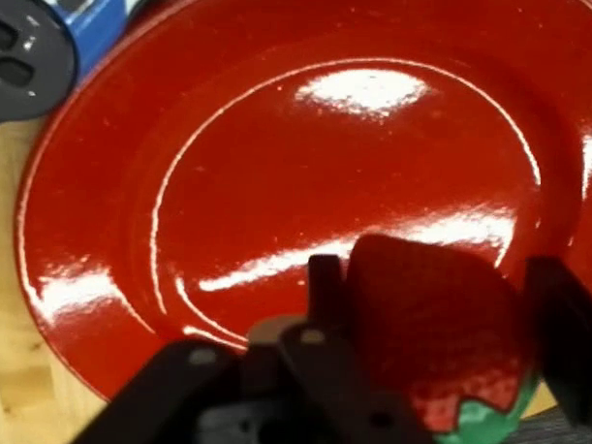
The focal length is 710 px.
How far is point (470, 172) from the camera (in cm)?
28.4
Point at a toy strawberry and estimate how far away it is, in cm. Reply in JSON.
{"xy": [440, 325], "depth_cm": 14.5}
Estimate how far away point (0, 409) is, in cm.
34.5
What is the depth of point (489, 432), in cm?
14.4
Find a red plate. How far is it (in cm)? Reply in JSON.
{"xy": [309, 154], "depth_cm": 26.9}
